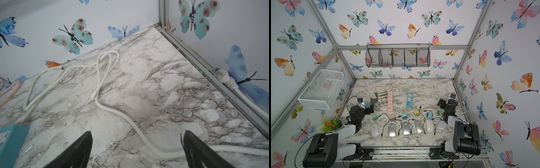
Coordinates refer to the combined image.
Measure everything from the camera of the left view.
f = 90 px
Tell me if the spot at pixel (x=242, y=29) is beyond 500 mm from the camera. Answer in JSON. -> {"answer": false}
In this photo, does the spot at pixel (x=163, y=108) lie less than 100 mm from the point the shot was taken from? Answer in JSON. -> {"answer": false}
Please tell me the depth of the spot at pixel (x=168, y=95) as seen from the camera. In millimetres, please. No need to be exact. Answer in JSON. -> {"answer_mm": 213}
What distance separates the spot at pixel (x=181, y=77) from the camera? In millimetres, please. No need to be exact. Answer in JSON. -> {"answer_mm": 229}
Find the distance between the spot at pixel (x=137, y=102) and the spot at pixel (x=85, y=16). In millimetres, please. No need to be exact. Answer in JSON. -> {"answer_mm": 348}
Would you say the spot at pixel (x=137, y=102) or the spot at pixel (x=85, y=16) is farther from the camera? Answer in JSON. -> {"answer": "spot at pixel (x=85, y=16)"}
So is the spot at pixel (x=229, y=108) further from the camera than 300 mm, would you say? Answer in JSON. -> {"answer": false}
Determine the distance from the spot at pixel (x=229, y=108) to the spot at pixel (x=163, y=108). In millimetres, please. No need to be exact. Answer in JSON. -> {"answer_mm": 117}
